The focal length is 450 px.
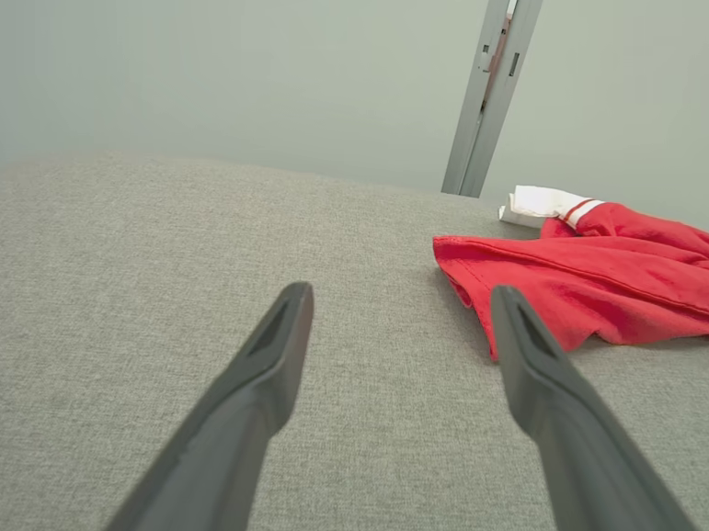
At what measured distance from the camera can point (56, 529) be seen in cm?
17.2

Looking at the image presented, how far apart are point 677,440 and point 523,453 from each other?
0.10m

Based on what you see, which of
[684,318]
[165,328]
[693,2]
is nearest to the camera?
[165,328]

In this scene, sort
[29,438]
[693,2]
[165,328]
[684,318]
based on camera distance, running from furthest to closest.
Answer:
[693,2], [684,318], [165,328], [29,438]

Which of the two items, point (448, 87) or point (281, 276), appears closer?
point (281, 276)

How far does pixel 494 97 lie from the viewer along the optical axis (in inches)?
28.78

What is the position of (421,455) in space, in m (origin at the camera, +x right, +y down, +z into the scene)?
(0.033, 0.092, 0.212)

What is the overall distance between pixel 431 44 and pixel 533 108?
0.670 feet

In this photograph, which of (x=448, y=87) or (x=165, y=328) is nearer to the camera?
(x=165, y=328)

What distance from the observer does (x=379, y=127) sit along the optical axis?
2.505ft

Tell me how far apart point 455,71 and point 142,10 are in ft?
1.59

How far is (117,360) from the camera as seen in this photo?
236mm

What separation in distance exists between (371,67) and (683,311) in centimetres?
58.3

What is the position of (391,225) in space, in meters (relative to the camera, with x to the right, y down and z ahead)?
(0.033, -0.035, 0.391)

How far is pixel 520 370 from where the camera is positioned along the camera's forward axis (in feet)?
0.26

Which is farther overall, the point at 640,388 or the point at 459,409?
the point at 640,388

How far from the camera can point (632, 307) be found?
0.28 m

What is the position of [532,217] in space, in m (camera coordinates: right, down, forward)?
(0.154, -0.042, 0.376)

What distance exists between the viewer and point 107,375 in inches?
9.02

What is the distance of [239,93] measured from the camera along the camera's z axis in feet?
2.44

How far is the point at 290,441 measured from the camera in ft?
0.69

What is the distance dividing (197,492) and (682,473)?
262 millimetres

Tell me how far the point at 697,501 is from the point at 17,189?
52.1 centimetres
